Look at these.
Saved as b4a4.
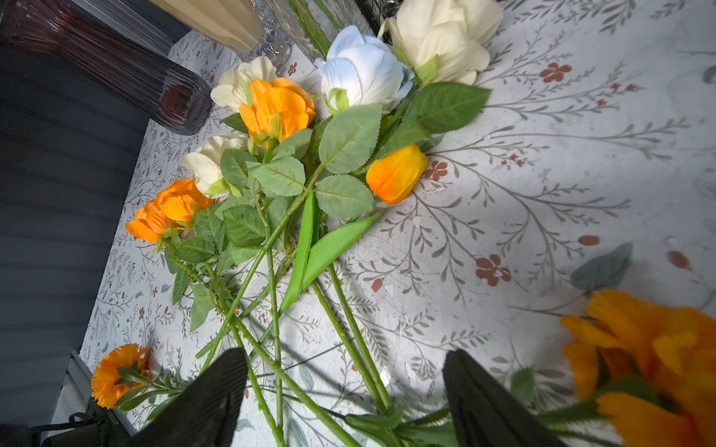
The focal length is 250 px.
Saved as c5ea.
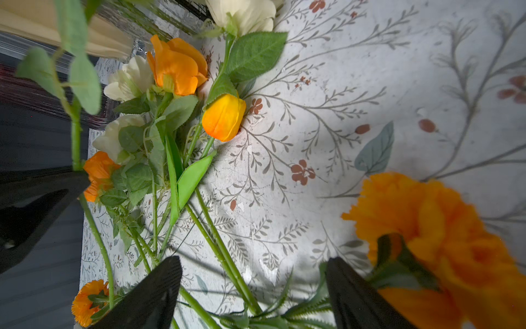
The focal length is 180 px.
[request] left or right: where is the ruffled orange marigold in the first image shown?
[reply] left
